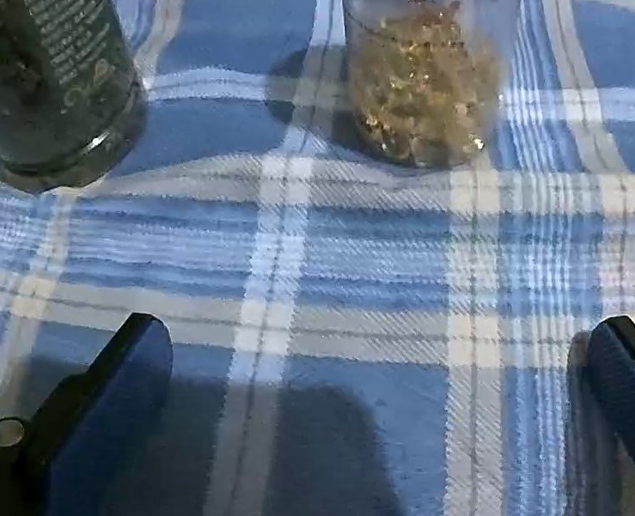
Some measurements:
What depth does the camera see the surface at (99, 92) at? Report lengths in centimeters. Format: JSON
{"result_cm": 13.5}
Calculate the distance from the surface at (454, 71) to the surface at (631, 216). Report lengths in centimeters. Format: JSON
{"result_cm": 5.7}
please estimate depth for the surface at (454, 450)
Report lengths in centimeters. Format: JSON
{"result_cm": 10.1}
